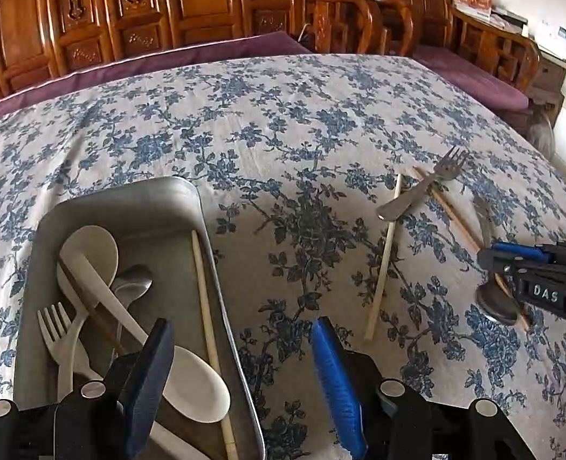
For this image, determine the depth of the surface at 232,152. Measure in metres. 0.347 metres or so.
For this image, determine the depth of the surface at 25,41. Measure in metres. 0.799 metres or so.
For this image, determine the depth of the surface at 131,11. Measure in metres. 0.901 metres or so.
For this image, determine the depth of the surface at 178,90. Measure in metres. 0.468 metres or so.
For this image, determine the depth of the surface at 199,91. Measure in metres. 0.463 metres or so.
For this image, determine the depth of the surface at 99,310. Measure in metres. 0.191 metres or so.
